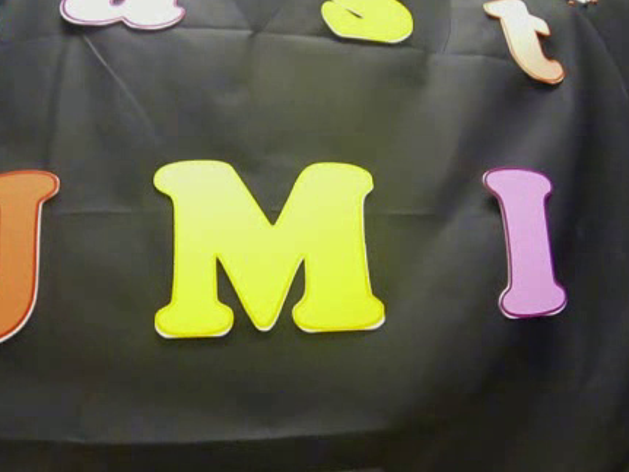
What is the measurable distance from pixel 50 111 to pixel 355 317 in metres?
0.583

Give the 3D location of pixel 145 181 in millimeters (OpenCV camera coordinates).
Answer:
(-235, -94, 629)

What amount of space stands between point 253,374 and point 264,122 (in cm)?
42.4

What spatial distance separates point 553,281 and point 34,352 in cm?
84.3

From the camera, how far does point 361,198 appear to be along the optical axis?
0.702 metres

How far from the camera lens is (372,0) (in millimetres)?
804

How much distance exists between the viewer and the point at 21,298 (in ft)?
1.780

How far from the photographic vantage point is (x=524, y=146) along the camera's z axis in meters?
0.802

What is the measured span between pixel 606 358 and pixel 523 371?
230 millimetres

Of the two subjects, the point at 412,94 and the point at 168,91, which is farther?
the point at 412,94

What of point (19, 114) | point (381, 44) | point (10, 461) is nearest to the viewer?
point (10, 461)

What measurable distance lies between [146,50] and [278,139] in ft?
0.914

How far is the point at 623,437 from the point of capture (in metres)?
0.746

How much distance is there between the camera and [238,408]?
0.587 m

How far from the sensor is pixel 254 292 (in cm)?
63.3

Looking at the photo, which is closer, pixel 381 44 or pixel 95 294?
pixel 95 294

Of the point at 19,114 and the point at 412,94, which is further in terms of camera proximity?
the point at 412,94

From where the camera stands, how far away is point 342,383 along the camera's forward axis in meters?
0.631

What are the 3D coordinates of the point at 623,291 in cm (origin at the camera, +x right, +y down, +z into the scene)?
(64.2, 8.9, 80.2)

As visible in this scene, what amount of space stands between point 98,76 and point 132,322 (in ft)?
1.451

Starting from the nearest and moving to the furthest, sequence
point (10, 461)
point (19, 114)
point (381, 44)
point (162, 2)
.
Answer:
1. point (10, 461)
2. point (19, 114)
3. point (162, 2)
4. point (381, 44)

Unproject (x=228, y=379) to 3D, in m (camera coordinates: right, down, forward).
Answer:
(-0.115, 0.219, 0.595)

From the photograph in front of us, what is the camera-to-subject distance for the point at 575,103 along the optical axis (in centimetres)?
86.5
